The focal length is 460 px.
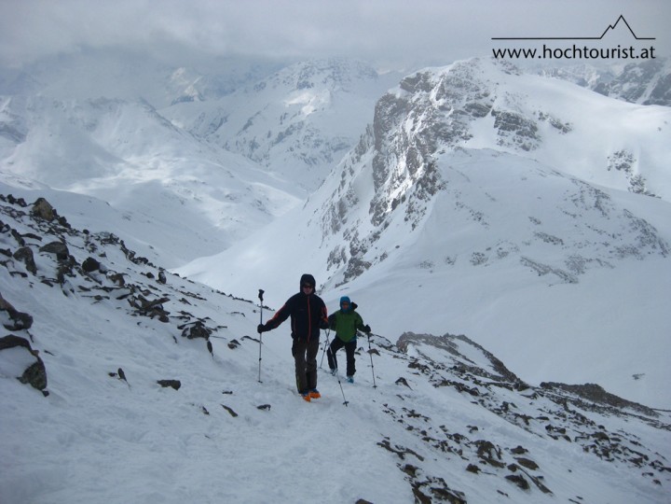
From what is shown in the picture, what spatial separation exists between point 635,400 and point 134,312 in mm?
34087

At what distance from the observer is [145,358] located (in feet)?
28.3

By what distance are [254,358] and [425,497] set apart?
6.39 metres

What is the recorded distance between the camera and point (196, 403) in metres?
7.31

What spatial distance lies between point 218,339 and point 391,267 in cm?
3970

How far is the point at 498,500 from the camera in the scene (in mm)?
7578

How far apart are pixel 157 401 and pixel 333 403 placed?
3669mm

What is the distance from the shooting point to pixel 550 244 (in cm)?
5078

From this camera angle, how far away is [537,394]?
19031mm

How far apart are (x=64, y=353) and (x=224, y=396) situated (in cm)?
265

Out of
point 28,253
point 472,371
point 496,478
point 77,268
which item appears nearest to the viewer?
point 496,478

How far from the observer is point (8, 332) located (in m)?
6.61

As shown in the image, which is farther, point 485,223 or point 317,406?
point 485,223

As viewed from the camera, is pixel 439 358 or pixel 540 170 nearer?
pixel 439 358

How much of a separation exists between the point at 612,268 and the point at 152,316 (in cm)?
4986

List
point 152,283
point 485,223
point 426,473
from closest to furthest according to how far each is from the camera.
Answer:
1. point 426,473
2. point 152,283
3. point 485,223

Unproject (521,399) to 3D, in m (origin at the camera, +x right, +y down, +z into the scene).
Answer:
(7.17, 5.66, 17.55)

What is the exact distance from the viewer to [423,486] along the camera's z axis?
6.70 m

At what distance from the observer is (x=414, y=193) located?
66.2 metres

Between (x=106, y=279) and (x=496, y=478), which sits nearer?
(x=496, y=478)

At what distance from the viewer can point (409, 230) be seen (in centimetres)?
5994

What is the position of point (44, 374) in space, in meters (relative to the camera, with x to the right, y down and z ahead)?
(-3.79, 1.59, 5.91)

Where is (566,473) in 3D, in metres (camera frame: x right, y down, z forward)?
(5.45, 5.23, 10.74)
